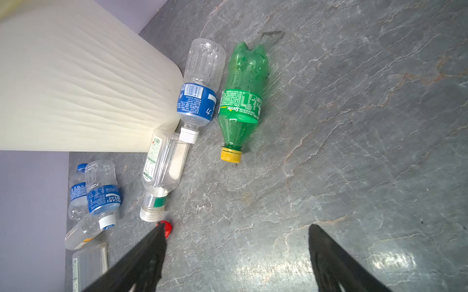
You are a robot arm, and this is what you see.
[request] A curtain is raised over the photo from its bottom edge. Which of the white cap at [189, 135] or the green plastic bottle at [247, 66] gets covered first?
[reply] The white cap
[request] From the wrist camera's view, on which side of the gripper, right or left, could another object sit without sharing the white cap at [189, 135]'s side?
[reply] Right
